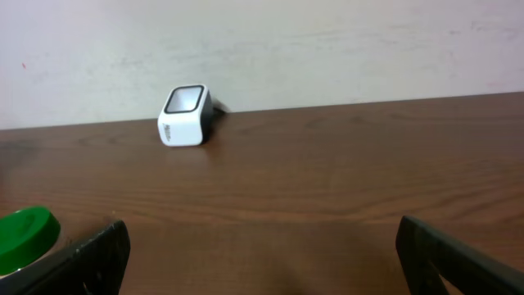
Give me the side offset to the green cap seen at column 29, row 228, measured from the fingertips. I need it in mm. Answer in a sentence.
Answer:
Compared with the fingertips, the green cap seen at column 29, row 228 sits off to the side by 223 millimeters to the left.
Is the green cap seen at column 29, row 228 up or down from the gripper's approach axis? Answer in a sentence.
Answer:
In the gripper frame, pointing straight at the green cap seen at column 29, row 228 requires the gripper to move down.
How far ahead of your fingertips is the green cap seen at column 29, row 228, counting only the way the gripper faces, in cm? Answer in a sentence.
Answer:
For the fingertips to be even with the green cap seen at column 29, row 228, the arm must advance 12.5 centimeters.
